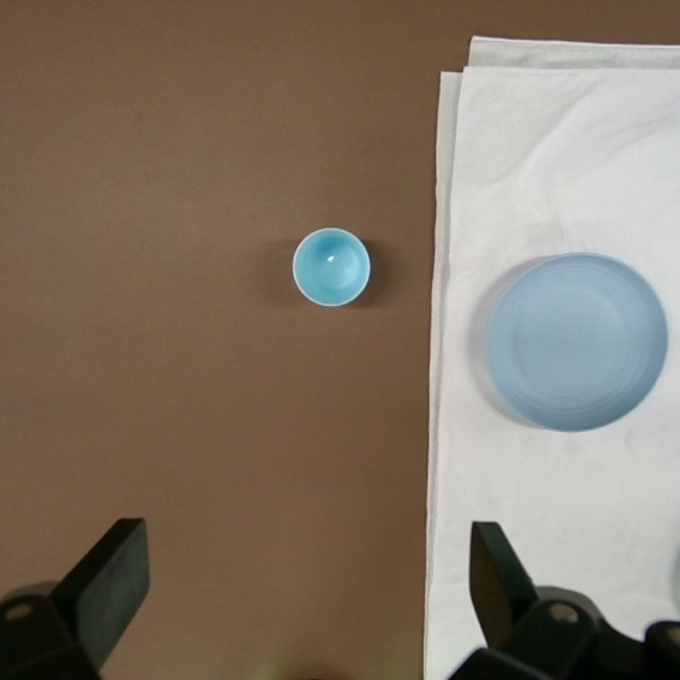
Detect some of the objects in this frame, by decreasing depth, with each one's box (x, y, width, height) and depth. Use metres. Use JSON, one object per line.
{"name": "light blue cup", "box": [293, 228, 78, 78], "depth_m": 0.622}
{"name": "blue plate", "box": [486, 254, 181, 177], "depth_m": 0.611}

